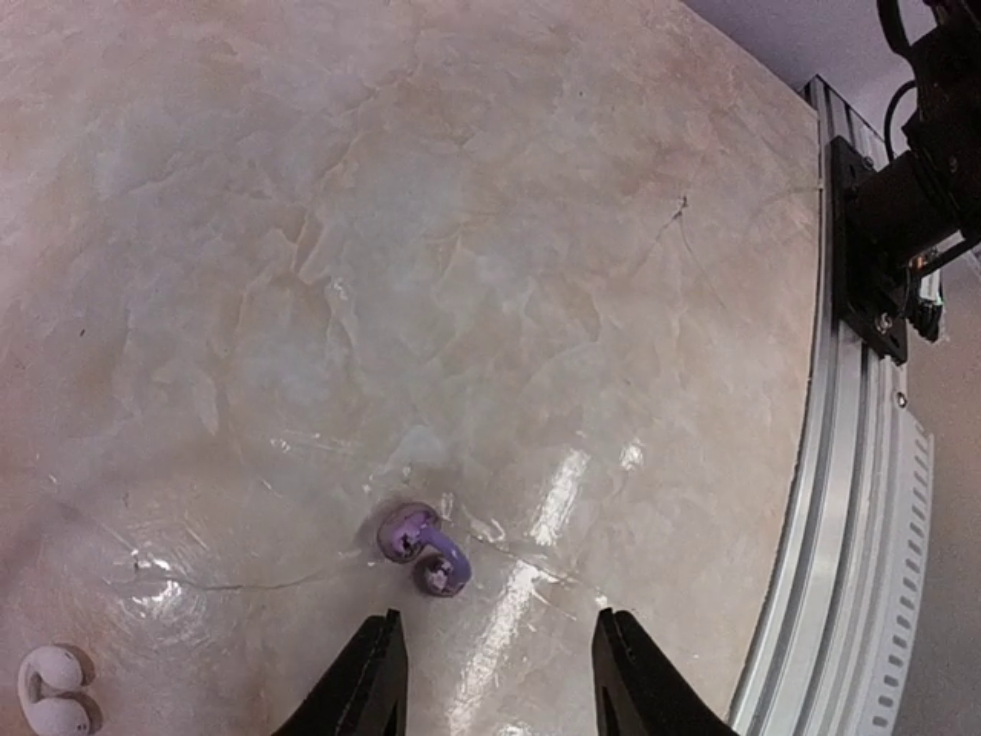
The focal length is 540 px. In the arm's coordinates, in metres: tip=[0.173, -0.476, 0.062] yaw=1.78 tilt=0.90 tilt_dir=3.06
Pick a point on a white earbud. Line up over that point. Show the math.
White earbud: at (66, 678)
Where the gripper would land: (431, 618)
Offset right in the image ≈ -0.102 m
Offset up in the image ≈ -0.026 m
Image right, in the arm's axes = (cos(yaw), sin(yaw)) = (cos(1.78), sin(1.78)) = (-0.208, 0.978)
Image up, in the arm's axes = (-sin(yaw), cos(yaw)) = (-0.978, -0.208)
Move = offset right × image right + offset up × image up = -0.102 × (-0.208, 0.978) + (-0.026) × (-0.978, -0.208) = (0.047, -0.094) m
Goal = tip + move = (0.173, -0.476) + (0.047, -0.094) = (0.220, -0.570) m
Length of the move = √(0.047² + (-0.094)²) = 0.105 m
Lined up before the move (within 0.02 m)? 0.105 ≥ 0.02, so no
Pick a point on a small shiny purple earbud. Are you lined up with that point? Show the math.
Small shiny purple earbud: at (410, 528)
Where the gripper would land: (431, 618)
Offset right in the image ≈ -0.008 m
Offset up in the image ≈ 0.025 m
Image right, in the arm's axes = (cos(yaw), sin(yaw)) = (cos(1.78), sin(1.78)) = (-0.208, 0.978)
Image up, in the arm's axes = (-sin(yaw), cos(yaw)) = (-0.978, -0.208)
Move = offset right × image right + offset up × image up = -0.008 × (-0.208, 0.978) + 0.025 × (-0.978, -0.208) = (-0.023, -0.013) m
Goal = tip + move = (0.173, -0.476) + (-0.023, -0.013) = (0.150, -0.489) m
Length of the move = √((-0.023)² + (-0.013)²) = 0.026 m
Lined up (within 0.02 m)? 0.026 ≥ 0.02, so no
